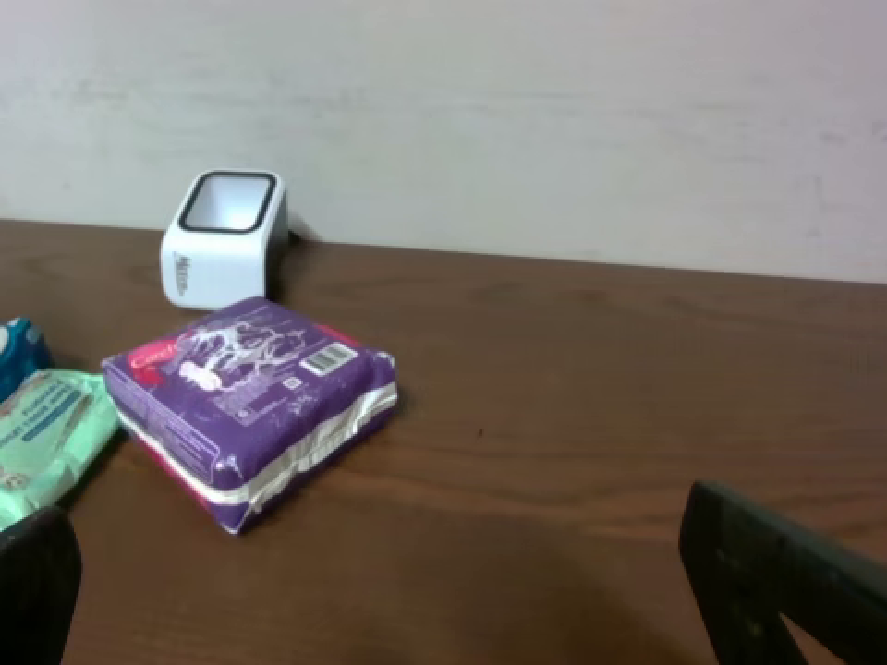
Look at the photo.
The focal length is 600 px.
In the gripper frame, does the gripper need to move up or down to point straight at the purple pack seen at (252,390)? down
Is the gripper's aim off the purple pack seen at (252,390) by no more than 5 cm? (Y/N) N
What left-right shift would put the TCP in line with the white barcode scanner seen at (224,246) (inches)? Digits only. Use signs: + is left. 4.4
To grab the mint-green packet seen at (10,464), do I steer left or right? left
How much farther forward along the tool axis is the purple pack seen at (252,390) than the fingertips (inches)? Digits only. 7.8
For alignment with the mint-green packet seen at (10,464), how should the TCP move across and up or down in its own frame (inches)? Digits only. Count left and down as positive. [7.2, 4.7]
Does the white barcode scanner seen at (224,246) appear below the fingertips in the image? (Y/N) N
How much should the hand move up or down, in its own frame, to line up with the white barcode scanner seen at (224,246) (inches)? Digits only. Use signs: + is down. 2.5
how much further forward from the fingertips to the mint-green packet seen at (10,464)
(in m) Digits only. 0.176
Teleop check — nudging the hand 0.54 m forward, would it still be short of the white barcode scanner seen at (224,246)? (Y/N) N
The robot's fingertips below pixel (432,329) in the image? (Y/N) Y
